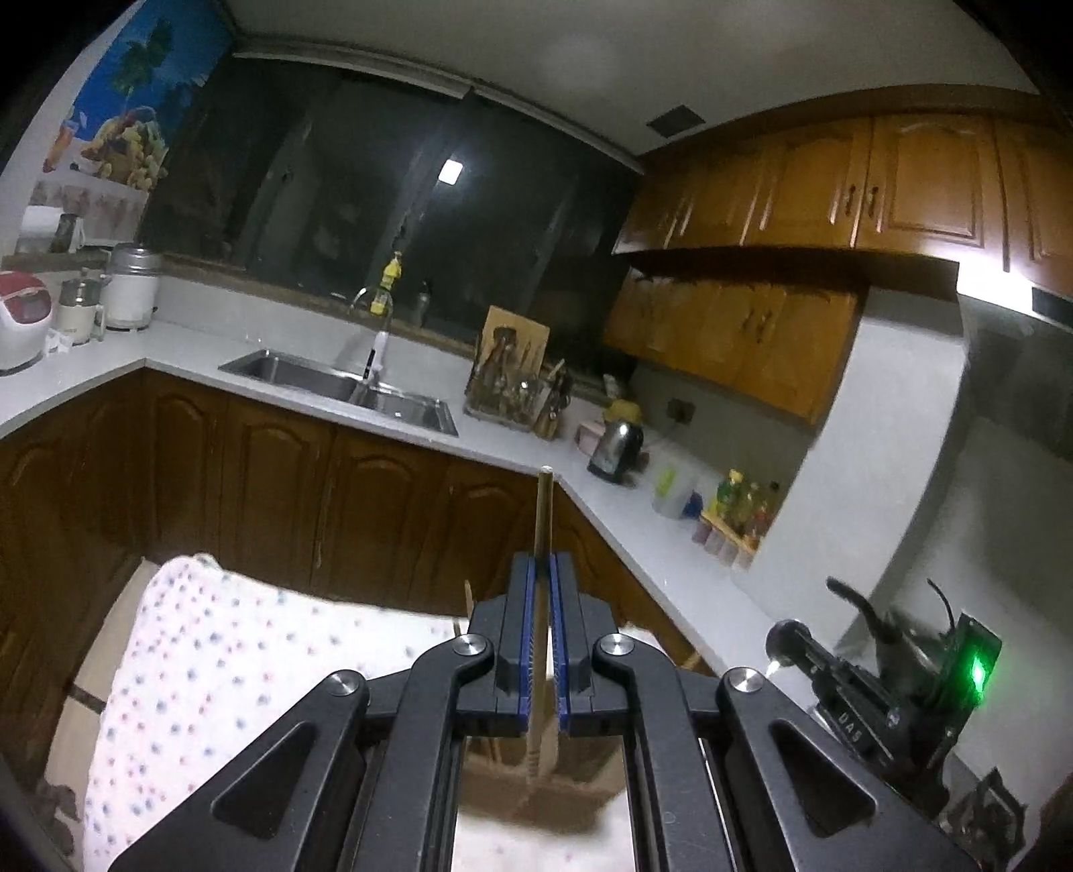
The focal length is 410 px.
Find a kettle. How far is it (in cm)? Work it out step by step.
Location: (616, 452)
Opposite edges: (599, 441), (636, 459)
Size in the image = √((636 − 599)² + (459 − 441)²) = 41 px
Actual size ≈ 15.2 cm
Distance = focal length × actual size / size in the image = 410 × 15.2 / 41 = 152.0 cm
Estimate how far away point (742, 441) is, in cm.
140.9
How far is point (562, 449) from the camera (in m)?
1.697
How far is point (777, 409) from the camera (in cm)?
99.9
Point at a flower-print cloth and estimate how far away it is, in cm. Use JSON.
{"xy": [221, 652], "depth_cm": 31.8}
